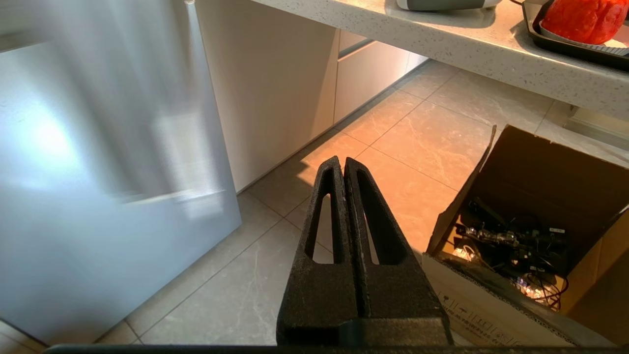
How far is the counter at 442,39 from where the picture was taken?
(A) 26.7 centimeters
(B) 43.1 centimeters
B
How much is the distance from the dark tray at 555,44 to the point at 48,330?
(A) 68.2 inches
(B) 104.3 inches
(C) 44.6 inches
C
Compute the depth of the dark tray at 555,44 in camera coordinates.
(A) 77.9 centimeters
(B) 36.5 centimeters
B
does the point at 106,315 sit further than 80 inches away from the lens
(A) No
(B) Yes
A
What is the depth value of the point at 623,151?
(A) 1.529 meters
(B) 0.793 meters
A
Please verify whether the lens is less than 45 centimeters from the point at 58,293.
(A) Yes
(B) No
B
